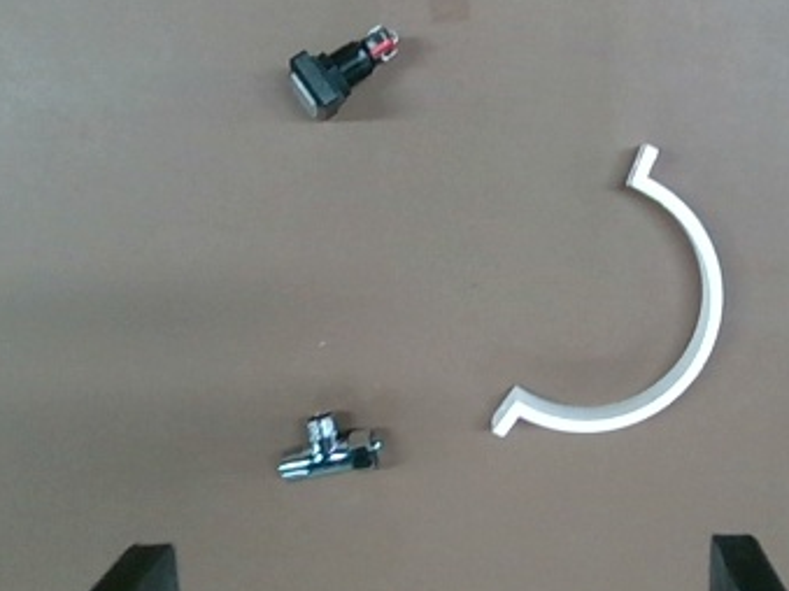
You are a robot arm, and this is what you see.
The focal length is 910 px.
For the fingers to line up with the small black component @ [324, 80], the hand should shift 9.1 centimeters left.
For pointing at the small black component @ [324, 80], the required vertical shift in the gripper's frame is up.
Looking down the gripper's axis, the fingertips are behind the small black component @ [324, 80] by 34.8 centimeters.
